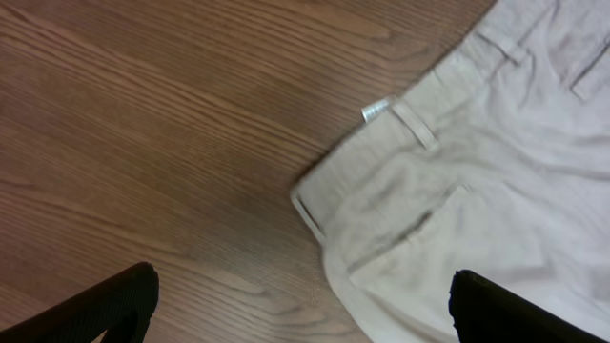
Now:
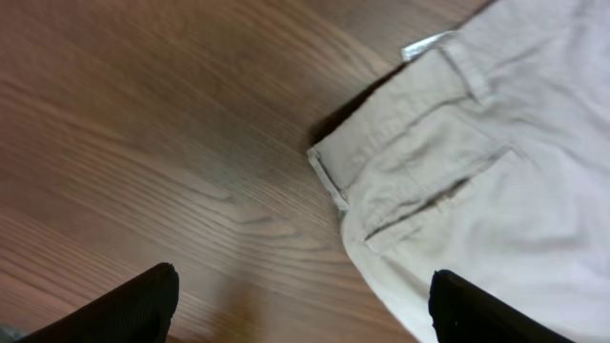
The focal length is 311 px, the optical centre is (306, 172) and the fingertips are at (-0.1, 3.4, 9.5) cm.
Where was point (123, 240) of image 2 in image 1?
[175, 340]
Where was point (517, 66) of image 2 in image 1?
[451, 119]
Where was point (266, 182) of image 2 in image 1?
[294, 275]
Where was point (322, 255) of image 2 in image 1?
[351, 339]
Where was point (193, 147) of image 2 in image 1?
[232, 252]
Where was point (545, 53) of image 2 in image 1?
[471, 108]
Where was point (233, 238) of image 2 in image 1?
[270, 330]
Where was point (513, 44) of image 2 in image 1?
[446, 103]
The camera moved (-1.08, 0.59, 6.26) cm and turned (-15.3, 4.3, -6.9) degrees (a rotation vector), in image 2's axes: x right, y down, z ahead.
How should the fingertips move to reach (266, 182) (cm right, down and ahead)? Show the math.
Match in image 1: (294, 275)
Lens distortion: small
Corrected for the turn = (294, 275) rotated by (15.3, -4.3, 6.9) degrees = (265, 186)
Parallax in y = 186 − 182 = 4 px, too small to triangulate
Depth ≈ 26.7 cm
Right of the camera = (x − centre x) × depth ÷ focal length = (266 − 306) × 26.7 ÷ 311 = -3.4 cm
Down from the camera = (y − centre y) × depth ÷ focal length = (182 − 172) × 26.7 ÷ 311 = 0.9 cm
From the fingertips = (right, down, depth) − fingertips = (-3.4, 0.9, 26.7) − (-0.1, 3.4, 9.5) = (-3.3, -2.5, 17.2) cm
Between the fingers? no
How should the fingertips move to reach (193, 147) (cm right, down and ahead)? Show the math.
Match in image 1: (232, 252)
Lens distortion: small
Corrected for the turn = (232, 252) rotated by (15.3, -4.3, 6.9) degrees = (205, 157)
Parallax in x = 205 − 193 = 12 px
Pixels from centre = 205 − 306 = -101 px
Depth = (focal length × move right − pixels from centre × move ahead) ÷ parallax = (311 × (-1.08) − (-101) × 6.26) ÷ 12 = (-335.88 − (-632.26)) ÷ 12 = 296.38 ÷ 12 = 24.7 cm
Right of the camera = (x − centre x) × depth ÷ focal length = (193 − 306) × 24.7 ÷ 311 = -9.0 cm
Down from the camera = (y − centre y) × depth ÷ focal length = (147 − 172) × 24.7 ÷ 311 = -2.0 cm
From the fingertips = (right, down, depth) − fingertips = (-9.0, -2.0, 24.7) − (-0.1, 3.4, 9.5) = (-8.9, -5.4, 15.2) cm
Between the fingers? no
